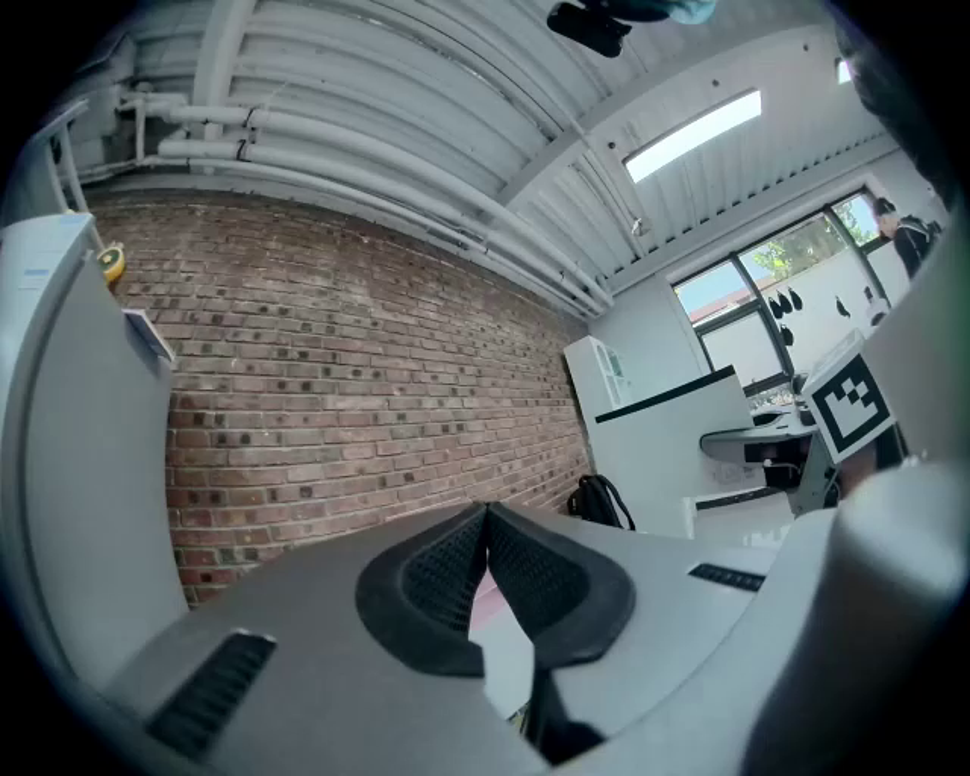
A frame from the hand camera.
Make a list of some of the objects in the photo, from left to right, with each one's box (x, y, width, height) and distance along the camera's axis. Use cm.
- white cabinet: [564, 336, 70, 90], 166.3 cm
- black backpack: [567, 474, 68, 56], 114.3 cm

